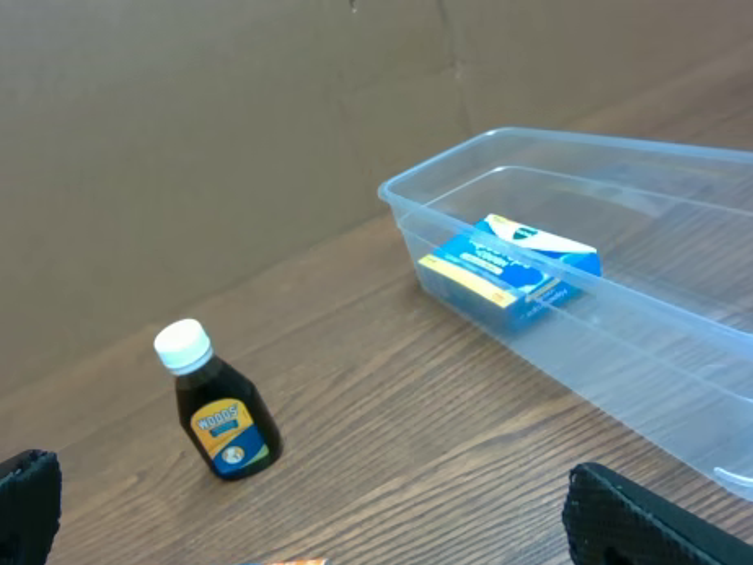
<question>Would a gripper entering from the right border of the photo reach the container at <688, 342> sooner than one entering from the left border?</question>
<answer>yes</answer>
<question>If the picture stays fixed, which way must the frame move to put the bottle at <228, 424> in the centre, left or right?</question>
<answer>left</answer>
